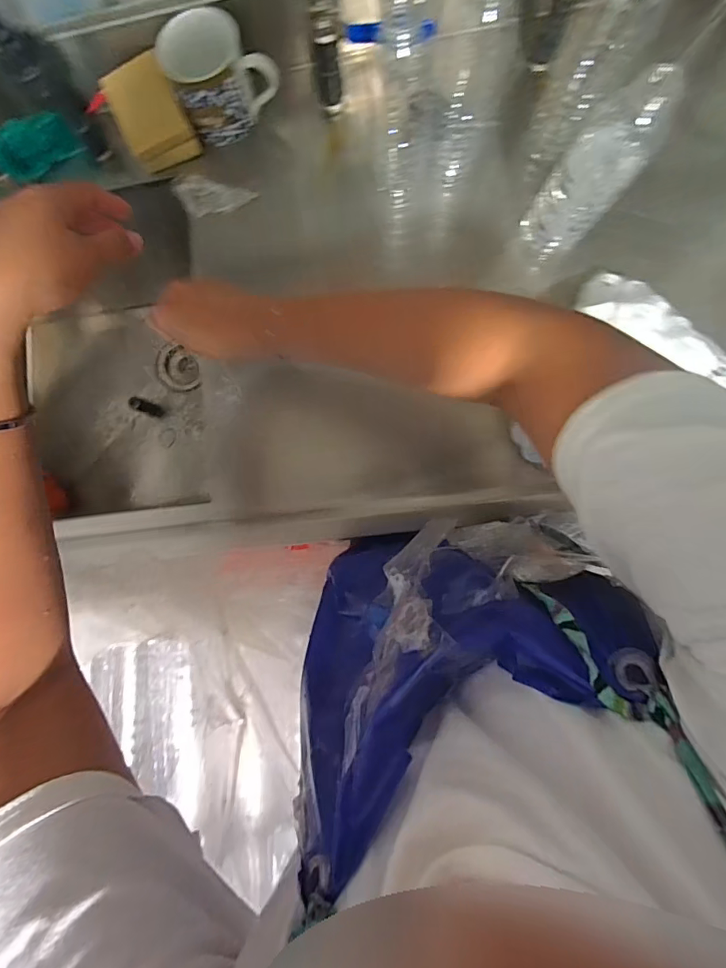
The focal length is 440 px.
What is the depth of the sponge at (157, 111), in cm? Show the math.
Edge pixels: (123, 63), (176, 167)
True size ~ 13.8 cm
Size in pixels = sqrt((176 - 123)**2 + (167 - 63)**2) = 117 px
Depth = focal length * true size / size in pixels = 440 * 13.8 / 117 = 51.9 cm
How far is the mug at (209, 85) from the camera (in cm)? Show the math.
Edge pixels: (179, 13), (247, 134)
True size ~ 16.1 cm
Size in pixels = sqrt((247 - 179)**2 + (134 - 13)**2) = 139 px
Depth = focal length * true size / size in pixels = 440 * 16.1 / 139 = 51.0 cm
